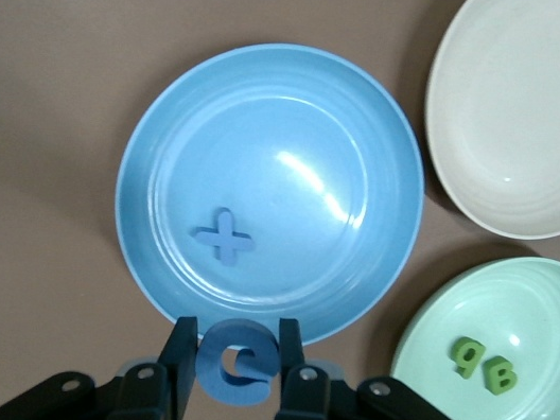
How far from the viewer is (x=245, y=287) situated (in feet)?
0.929

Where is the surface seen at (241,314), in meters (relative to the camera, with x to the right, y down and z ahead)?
(-0.027, 0.071, 0.283)

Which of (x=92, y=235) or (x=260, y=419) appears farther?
(x=260, y=419)

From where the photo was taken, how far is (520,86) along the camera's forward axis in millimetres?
300

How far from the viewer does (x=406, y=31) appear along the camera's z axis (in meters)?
0.273

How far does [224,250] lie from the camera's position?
271 mm

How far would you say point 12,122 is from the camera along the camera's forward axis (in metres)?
0.231

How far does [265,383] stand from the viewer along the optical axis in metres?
0.147

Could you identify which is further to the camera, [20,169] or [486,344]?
[486,344]

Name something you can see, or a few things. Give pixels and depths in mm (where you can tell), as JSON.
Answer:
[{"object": "blue letter", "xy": [235, 365]}, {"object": "blue plate", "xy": [270, 189], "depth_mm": 273}]

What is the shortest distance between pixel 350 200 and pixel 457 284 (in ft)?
0.342

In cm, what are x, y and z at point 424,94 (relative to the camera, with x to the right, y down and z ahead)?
(10.0, -8.0, 28.7)

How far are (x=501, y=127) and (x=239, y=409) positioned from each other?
0.943 ft

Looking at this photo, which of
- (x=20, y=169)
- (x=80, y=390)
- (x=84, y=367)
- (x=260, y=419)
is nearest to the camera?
(x=80, y=390)

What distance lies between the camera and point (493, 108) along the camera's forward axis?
0.984 ft

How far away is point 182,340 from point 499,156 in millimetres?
272

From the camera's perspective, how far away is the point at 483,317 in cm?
34.4

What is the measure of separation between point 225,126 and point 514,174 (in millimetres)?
223
